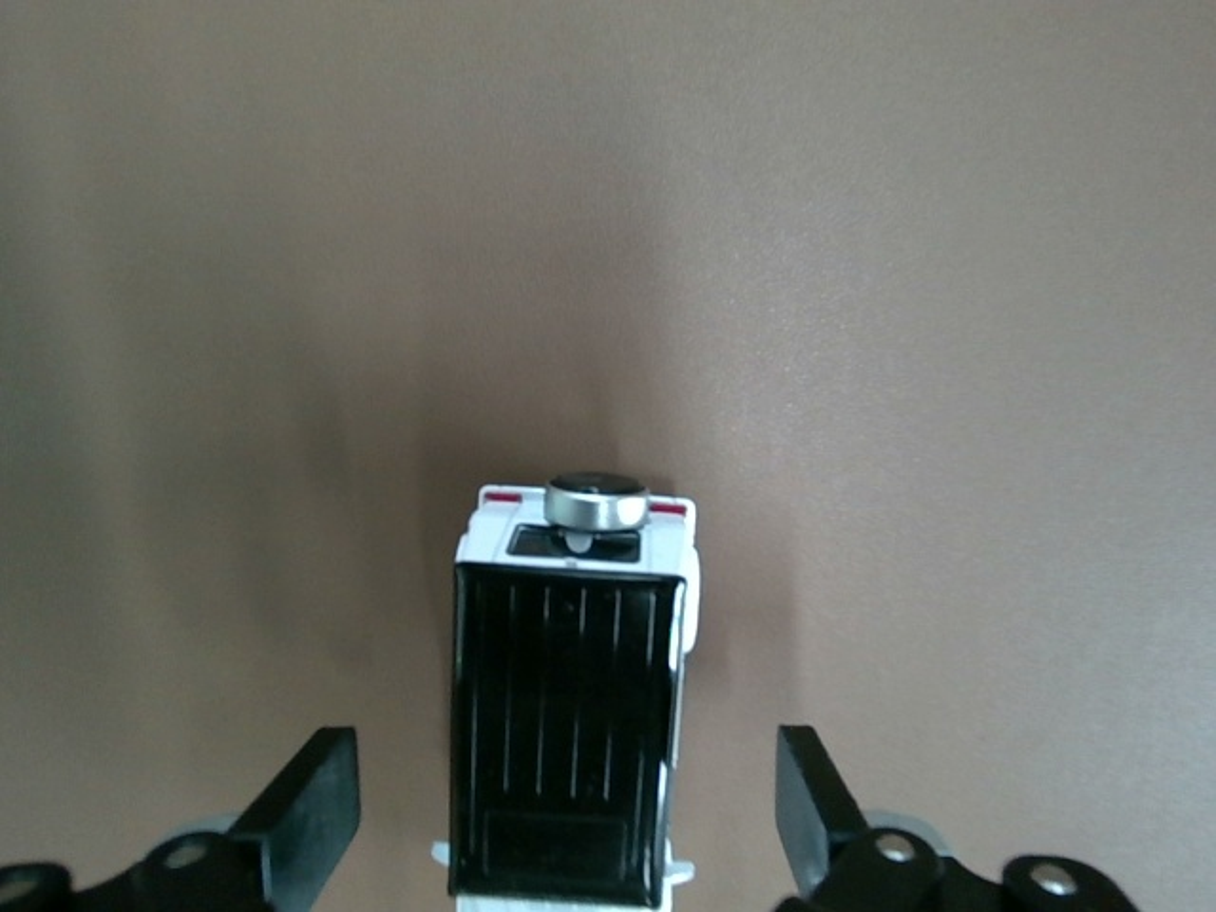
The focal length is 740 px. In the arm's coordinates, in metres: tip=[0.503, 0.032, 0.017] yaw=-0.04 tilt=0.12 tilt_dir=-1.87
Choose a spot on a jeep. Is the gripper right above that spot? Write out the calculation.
Jeep: pixel (570, 713)
Going straight down, the gripper lands at: (567, 742)
Error right in the image ≈ 0.004 m
Error up in the image ≈ 0.023 m
Image right, in the arm's axes = (cos(yaw), sin(yaw)) = (cos(-0.04), sin(-0.04)) = (0.999, -0.040)
Image up, in the arm's axes = (-sin(yaw), cos(yaw)) = (0.040, 0.999)
Move = error right × image right + error up × image up = 0.004 × (0.999, -0.040) + 0.023 × (0.040, 0.999) = (0.005, 0.023) m
Target = tip + move = (0.503, 0.032) + (0.005, 0.023) = (0.508, 0.055) m
Length of the move = √(0.005² + 0.023²) = 0.024 m
Lined up (within 0.02 m)? 0.024 ≥ 0.02, so no
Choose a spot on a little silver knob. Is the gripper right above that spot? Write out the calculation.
Little silver knob: pixel (597, 502)
Going straight down, the gripper lands at: (567, 742)
Error right in the image ≈ 0.009 m
Error up in the image ≈ 0.058 m
Image right, in the arm's axes = (cos(yaw), sin(yaw)) = (cos(-0.04), sin(-0.04)) = (0.999, -0.040)
Image up, in the arm's axes = (-sin(yaw), cos(yaw)) = (0.040, 0.999)
Move = error right × image right + error up × image up = 0.009 × (0.999, -0.040) + 0.058 × (0.040, 0.999) = (0.011, 0.058) m
Target = tip + move = (0.503, 0.032) + (0.011, 0.058) = (0.514, 0.090) m
Length of the move = √(0.011² + 0.058²) = 0.059 m
Lined up (within 0.02 m)? 0.059 ≥ 0.02, so no
